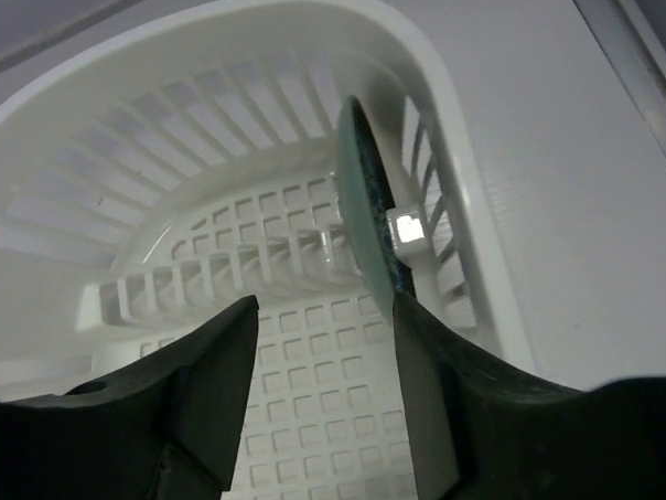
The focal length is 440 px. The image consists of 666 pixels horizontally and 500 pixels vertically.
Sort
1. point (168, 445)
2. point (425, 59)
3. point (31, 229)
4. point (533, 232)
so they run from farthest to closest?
point (533, 232)
point (31, 229)
point (425, 59)
point (168, 445)

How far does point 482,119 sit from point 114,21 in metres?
0.402

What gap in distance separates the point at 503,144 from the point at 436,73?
0.192m

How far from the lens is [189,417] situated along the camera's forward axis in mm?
82

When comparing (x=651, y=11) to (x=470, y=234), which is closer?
(x=470, y=234)

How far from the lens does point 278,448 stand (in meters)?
0.331

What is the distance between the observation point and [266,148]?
34.5 centimetres

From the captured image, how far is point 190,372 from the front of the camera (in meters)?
0.085

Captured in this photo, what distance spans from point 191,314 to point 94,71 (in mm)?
191

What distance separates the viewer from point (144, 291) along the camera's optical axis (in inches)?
14.88

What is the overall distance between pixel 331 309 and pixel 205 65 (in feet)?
0.637

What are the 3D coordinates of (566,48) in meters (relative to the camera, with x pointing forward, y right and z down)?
(0.356, 0.195, -0.169)

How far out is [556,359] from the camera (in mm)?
307

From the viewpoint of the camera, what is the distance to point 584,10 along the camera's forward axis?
14.39 inches

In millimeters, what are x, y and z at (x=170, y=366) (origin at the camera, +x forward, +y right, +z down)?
(87, -32, 23)

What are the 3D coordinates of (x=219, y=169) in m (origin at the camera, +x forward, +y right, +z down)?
(0.350, -0.090, -0.065)

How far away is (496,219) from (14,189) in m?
0.328

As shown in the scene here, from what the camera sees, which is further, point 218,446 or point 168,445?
point 218,446

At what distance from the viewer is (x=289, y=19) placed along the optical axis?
0.219 meters

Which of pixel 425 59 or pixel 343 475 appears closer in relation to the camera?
pixel 425 59

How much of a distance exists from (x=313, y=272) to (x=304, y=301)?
0.025 m

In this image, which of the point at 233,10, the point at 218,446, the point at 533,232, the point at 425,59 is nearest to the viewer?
the point at 218,446

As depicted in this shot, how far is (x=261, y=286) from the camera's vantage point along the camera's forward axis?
0.357 m
